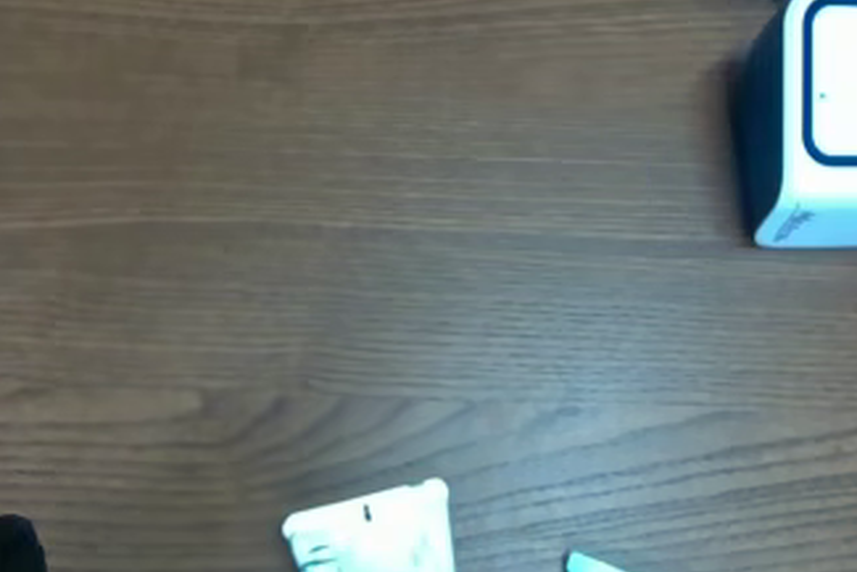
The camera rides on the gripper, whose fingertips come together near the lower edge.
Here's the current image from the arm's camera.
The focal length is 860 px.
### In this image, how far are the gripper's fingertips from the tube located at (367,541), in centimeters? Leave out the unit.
30.7

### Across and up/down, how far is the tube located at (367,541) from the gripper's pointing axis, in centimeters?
left: 5.0, down: 20.9

